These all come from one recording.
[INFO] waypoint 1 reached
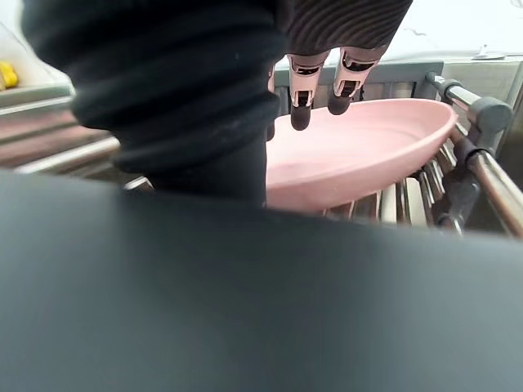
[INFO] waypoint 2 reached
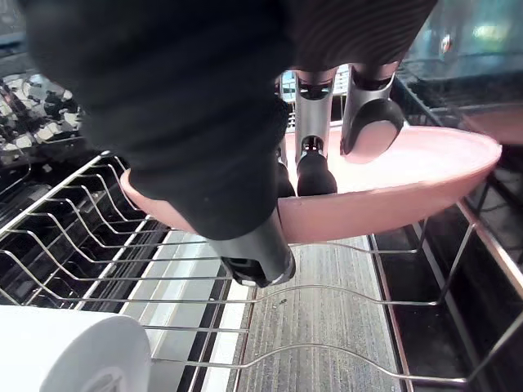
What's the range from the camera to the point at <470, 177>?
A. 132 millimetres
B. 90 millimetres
B.
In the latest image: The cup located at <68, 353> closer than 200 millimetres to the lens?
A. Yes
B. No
A.
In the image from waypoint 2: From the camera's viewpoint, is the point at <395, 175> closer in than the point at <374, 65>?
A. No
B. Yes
A.
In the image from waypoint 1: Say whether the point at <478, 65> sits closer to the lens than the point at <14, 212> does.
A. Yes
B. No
B.
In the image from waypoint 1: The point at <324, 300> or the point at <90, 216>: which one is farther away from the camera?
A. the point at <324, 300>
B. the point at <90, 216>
B.
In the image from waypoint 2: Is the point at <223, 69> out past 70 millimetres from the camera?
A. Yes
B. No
B.
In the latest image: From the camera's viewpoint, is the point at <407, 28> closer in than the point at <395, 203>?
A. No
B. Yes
B.
